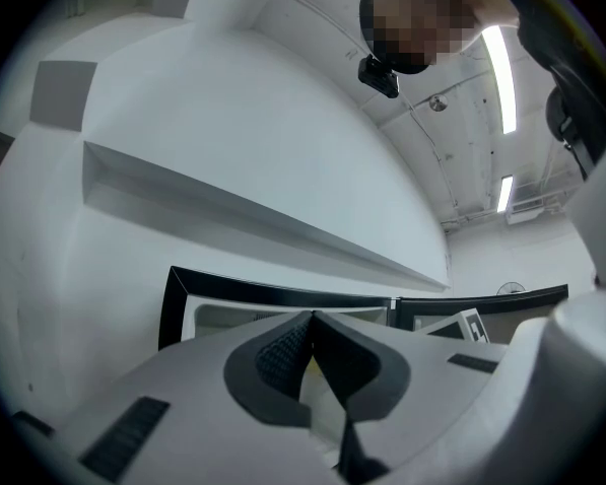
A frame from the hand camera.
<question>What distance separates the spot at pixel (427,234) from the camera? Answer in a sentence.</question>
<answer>The camera sees the spot at pixel (427,234) at a depth of 1.817 m.</answer>
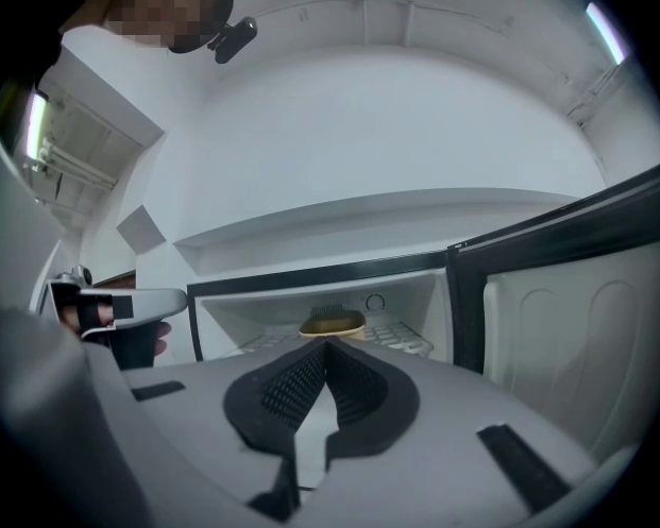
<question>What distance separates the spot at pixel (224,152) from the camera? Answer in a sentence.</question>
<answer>The camera sees the spot at pixel (224,152) at a depth of 0.588 m.</answer>
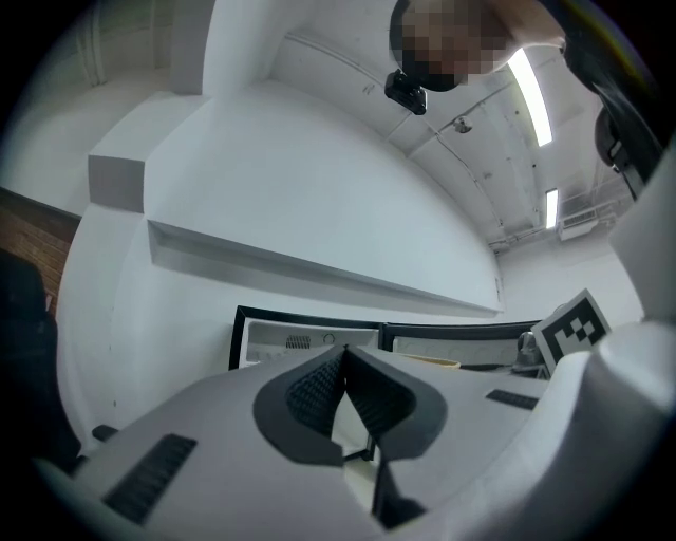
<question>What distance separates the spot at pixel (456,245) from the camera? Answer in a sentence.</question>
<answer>The camera sees the spot at pixel (456,245) at a depth of 1.662 m.</answer>
